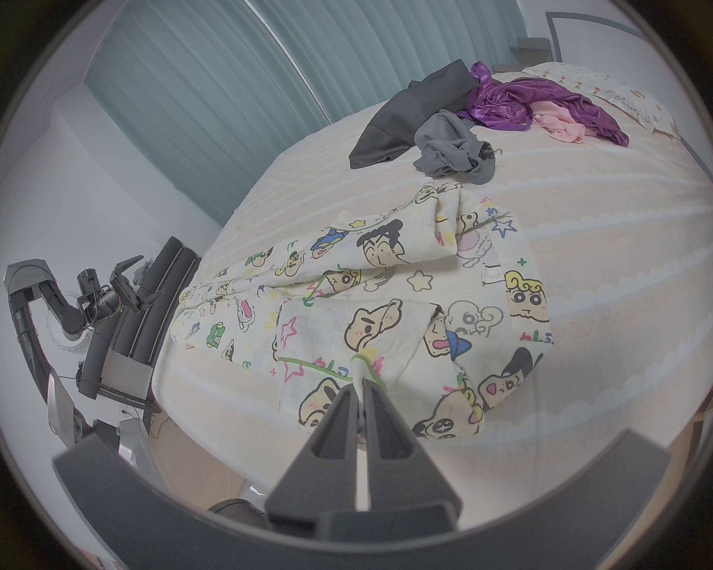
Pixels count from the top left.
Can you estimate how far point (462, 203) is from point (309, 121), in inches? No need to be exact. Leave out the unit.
61
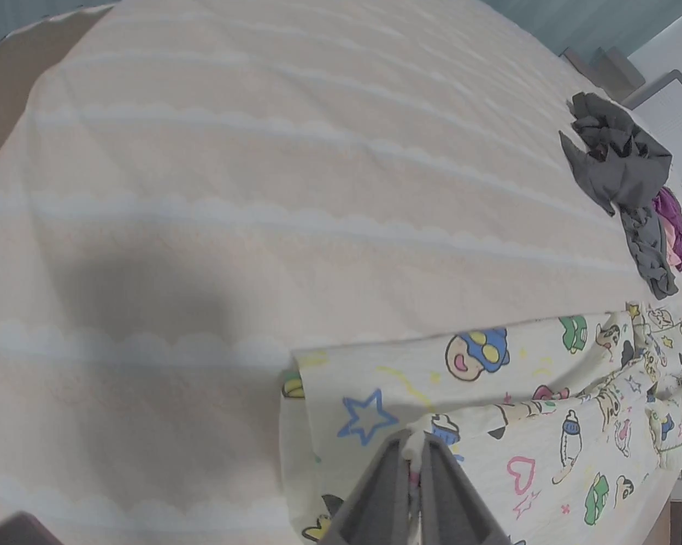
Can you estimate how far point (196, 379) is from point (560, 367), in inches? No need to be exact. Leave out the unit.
10
